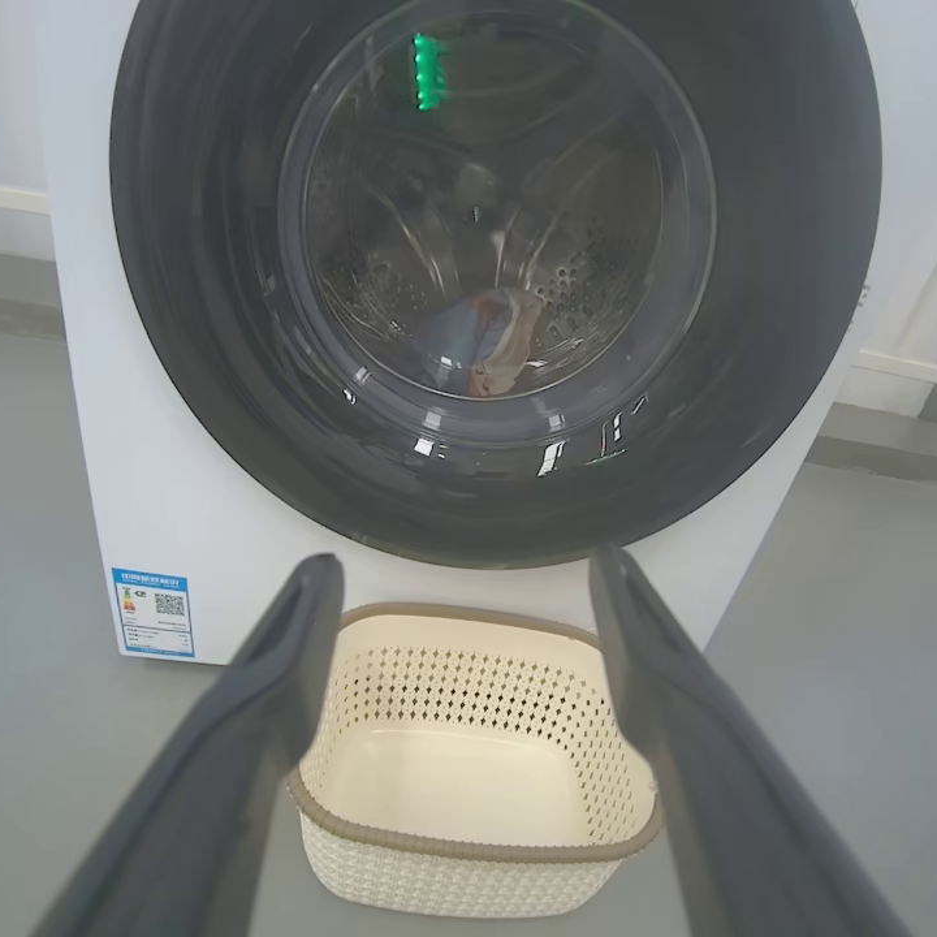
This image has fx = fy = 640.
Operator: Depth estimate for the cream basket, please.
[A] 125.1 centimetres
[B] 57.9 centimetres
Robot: B
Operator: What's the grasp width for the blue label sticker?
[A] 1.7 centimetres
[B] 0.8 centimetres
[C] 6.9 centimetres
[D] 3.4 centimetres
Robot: C
